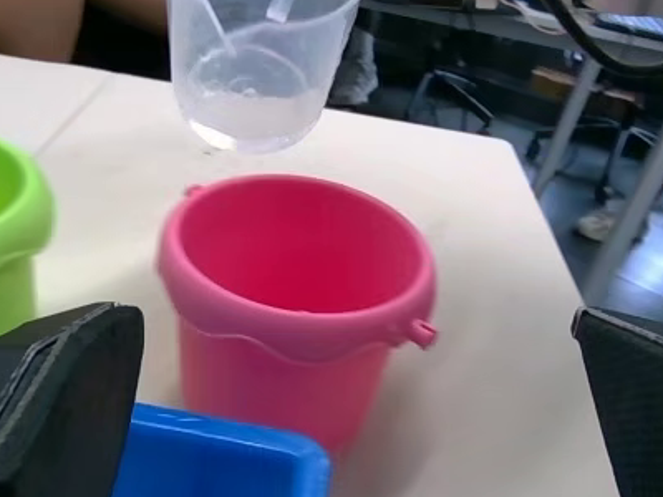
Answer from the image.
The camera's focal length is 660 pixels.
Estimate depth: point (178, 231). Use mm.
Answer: 248 mm
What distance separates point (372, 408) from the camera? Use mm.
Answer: 303 mm
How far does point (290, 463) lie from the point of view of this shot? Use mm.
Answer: 177 mm
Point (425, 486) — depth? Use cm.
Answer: 27 cm
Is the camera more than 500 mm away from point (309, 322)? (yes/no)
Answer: No
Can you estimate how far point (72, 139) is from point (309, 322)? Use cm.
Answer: 35 cm
